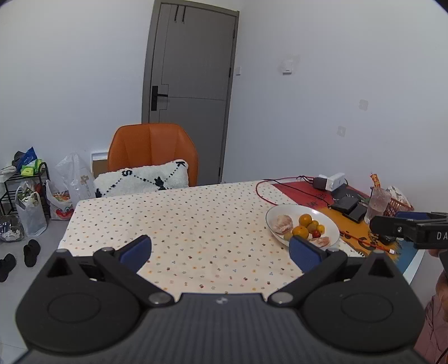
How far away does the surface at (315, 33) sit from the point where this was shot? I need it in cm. 97.4 cm
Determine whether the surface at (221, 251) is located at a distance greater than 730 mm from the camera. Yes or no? no
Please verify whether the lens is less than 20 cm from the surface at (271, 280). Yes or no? no
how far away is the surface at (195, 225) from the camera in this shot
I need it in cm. 52.1 cm
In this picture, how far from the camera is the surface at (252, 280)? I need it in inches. 14.6 in
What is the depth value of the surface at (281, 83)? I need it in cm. 135.4 cm
